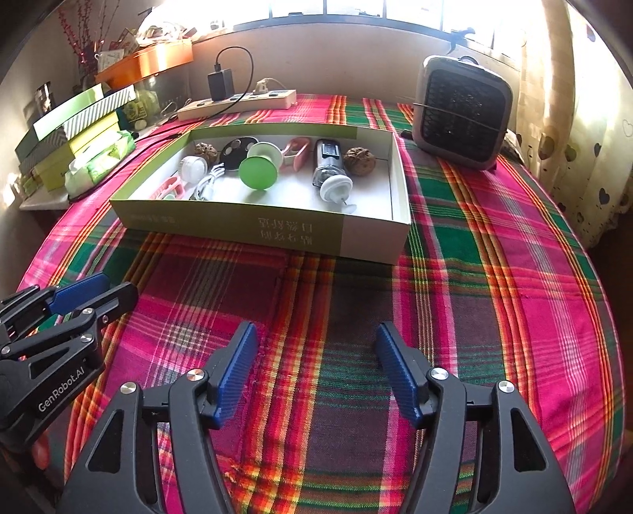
What distance separates the black cylinder at pixel (327, 162) from the camera in cm? Just the number. -> 19
Determine whether the point at (321, 353) is located at a distance greater than 18 cm from the camera. -> No.
What's the camera's distance to the green round spool at pixel (257, 173) in cm? Just the number. -> 19
Given the point at (287, 233) and the small grey heater at pixel (461, 113), return the one closer to the camera. -> point at (287, 233)
What distance is the power strip at pixel (240, 106) from the camera at in cm? Just the number. -> 38
Measured from the camera, is the point at (434, 93) farther than the point at (328, 461)? -> Yes.
